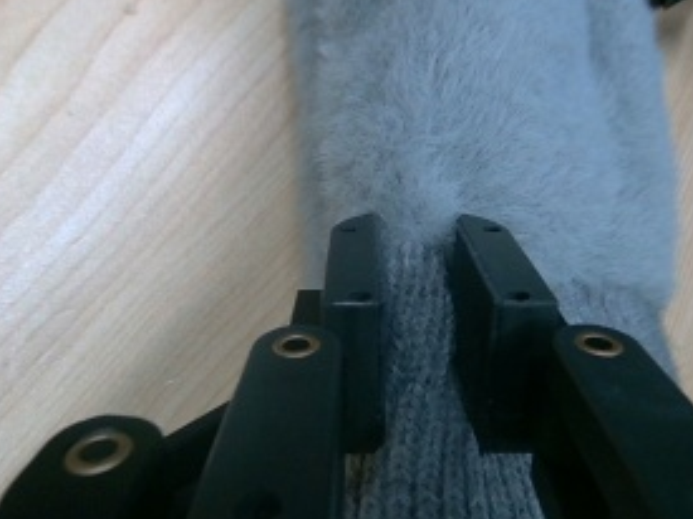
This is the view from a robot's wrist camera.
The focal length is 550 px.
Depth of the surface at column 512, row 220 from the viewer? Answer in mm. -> 144 millimeters
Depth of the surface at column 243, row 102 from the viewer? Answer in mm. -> 175 millimeters
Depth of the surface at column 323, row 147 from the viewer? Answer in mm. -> 162 millimeters
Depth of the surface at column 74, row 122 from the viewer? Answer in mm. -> 159 millimeters
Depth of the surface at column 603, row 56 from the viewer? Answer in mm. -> 176 millimeters
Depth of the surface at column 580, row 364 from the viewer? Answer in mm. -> 70 millimeters
